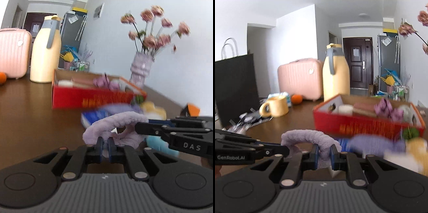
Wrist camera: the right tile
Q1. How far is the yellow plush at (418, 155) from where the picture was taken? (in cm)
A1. About 16cm.

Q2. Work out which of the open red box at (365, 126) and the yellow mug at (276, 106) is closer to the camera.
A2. The nearer one is the open red box.

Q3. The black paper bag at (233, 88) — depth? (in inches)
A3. That's 19in.

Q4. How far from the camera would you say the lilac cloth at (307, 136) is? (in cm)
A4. I'd estimate 16cm.

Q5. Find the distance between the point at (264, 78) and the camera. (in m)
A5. The depth is 3.82m.

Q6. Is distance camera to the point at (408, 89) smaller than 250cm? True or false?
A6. true

